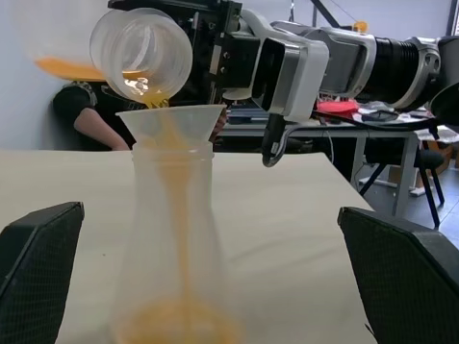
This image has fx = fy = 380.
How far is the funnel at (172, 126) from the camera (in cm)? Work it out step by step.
True size ≈ 1.9 cm
Endpoints: (171, 108), (174, 147)
Apparent size = √((174 − 171)² + (147 − 108)²) = 39 px
Distance = focal length × true size ÷ apparent size = 380 × 1.9 ÷ 39 = 18.5 cm
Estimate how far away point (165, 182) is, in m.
0.191
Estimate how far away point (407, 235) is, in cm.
7.3
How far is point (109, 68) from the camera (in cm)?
18.7
